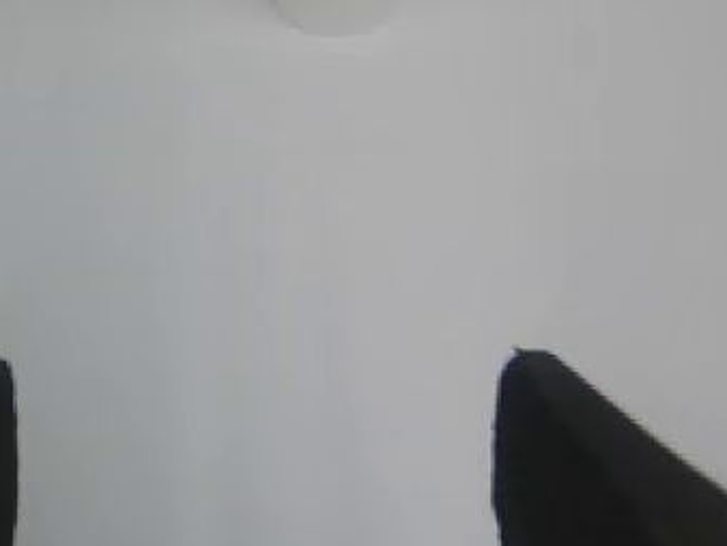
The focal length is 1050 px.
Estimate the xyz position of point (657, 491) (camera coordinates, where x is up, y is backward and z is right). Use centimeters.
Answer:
(-1.7, -9.2, 2.3)

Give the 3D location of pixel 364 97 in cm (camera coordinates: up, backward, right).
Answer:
(7.5, -44.9, 0.1)

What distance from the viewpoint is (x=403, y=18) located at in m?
0.475

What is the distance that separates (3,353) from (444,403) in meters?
0.157

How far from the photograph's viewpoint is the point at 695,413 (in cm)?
37.6

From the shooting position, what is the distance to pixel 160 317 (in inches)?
15.24

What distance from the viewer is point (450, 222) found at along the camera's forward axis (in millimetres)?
415

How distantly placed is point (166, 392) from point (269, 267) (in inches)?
2.46

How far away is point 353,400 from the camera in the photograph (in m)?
0.373

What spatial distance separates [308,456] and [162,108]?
0.166 meters

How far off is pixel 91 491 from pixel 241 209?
0.123 meters

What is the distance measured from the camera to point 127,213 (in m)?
0.411

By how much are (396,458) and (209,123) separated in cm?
16.2

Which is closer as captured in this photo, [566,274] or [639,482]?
[639,482]

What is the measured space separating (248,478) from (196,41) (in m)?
0.204

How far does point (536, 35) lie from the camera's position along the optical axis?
0.471m

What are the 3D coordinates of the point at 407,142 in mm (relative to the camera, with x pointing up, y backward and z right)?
(53, -436, 18)

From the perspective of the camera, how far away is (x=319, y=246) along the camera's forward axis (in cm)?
40.7

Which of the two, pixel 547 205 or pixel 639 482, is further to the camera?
pixel 547 205

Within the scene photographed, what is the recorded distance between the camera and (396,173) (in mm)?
427

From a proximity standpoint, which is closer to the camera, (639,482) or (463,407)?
(639,482)
